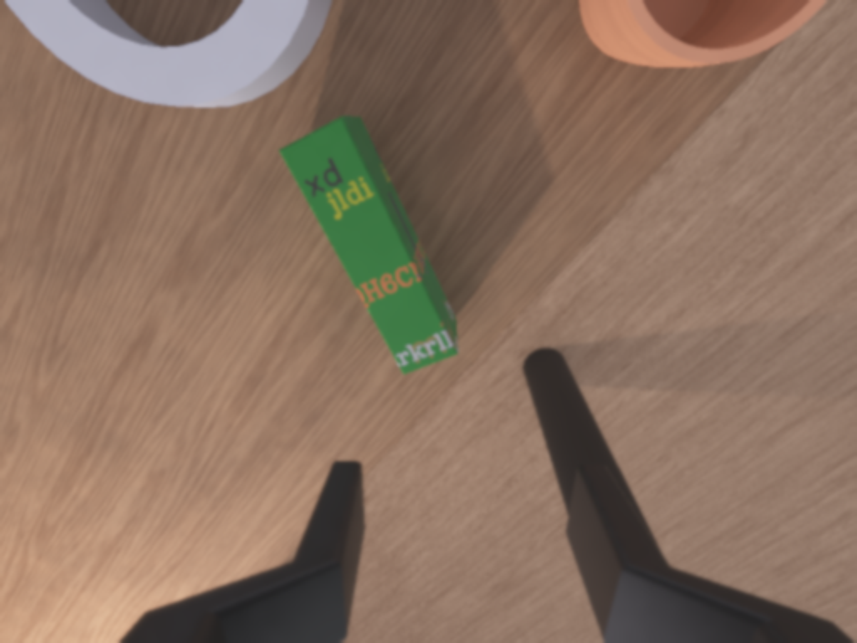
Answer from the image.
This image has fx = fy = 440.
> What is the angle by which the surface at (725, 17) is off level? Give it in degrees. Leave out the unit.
82
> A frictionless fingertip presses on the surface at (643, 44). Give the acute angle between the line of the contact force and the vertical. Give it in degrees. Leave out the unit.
88
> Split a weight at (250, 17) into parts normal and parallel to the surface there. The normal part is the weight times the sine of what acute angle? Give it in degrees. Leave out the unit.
90
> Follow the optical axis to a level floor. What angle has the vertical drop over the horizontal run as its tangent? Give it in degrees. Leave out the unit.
65
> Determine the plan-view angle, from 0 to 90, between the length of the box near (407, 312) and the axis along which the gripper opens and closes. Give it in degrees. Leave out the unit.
64
